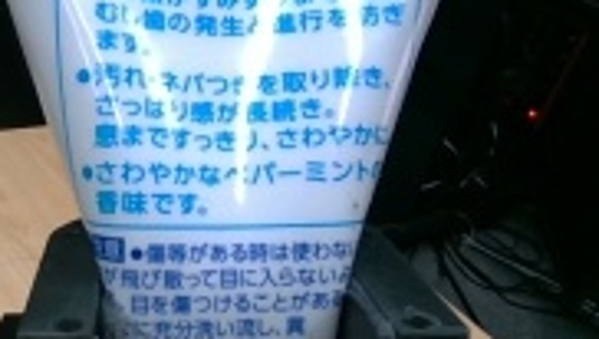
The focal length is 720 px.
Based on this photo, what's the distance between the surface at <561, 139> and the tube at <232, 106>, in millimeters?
1971 mm
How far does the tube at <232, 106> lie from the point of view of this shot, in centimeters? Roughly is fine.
7 cm
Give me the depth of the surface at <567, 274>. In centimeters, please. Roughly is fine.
188 cm
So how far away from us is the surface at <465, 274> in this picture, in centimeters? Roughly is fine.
183 cm
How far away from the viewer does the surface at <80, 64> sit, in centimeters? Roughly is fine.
7 cm
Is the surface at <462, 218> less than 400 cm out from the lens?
Yes
